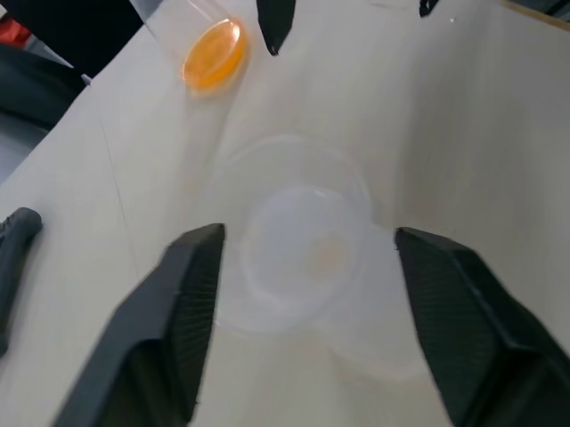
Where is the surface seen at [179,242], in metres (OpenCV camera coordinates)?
(-0.023, 0.006, 0.077)

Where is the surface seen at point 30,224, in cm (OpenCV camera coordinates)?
(-39.7, 1.8, 54.8)

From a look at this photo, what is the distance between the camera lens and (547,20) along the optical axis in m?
0.250

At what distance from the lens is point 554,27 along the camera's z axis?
25.0cm

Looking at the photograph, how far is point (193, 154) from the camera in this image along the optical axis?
427mm

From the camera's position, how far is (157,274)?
2.66 inches

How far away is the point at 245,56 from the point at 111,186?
0.897 feet

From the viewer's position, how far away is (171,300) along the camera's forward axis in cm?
6.2

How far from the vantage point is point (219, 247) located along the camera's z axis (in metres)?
0.094

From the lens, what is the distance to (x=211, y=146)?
412 mm

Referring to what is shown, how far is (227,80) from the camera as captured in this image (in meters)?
0.450

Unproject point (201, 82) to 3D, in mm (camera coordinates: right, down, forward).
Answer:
(-105, -169, 451)

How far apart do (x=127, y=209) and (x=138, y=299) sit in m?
0.444

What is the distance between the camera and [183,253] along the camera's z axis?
72 mm

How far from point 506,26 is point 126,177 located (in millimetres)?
476

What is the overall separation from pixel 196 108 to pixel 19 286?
1.222 ft
